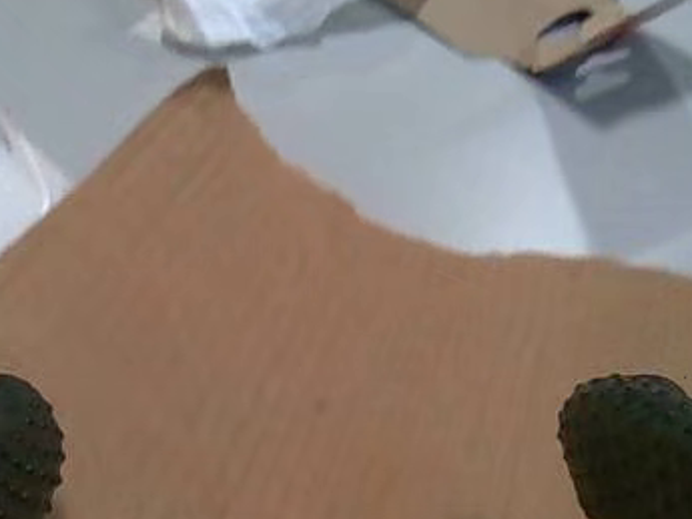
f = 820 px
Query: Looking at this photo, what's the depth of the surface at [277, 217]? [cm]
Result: about 18.4 cm
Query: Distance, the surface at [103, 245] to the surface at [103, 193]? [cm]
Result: about 1.7 cm
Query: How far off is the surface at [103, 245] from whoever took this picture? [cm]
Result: about 15.7 cm
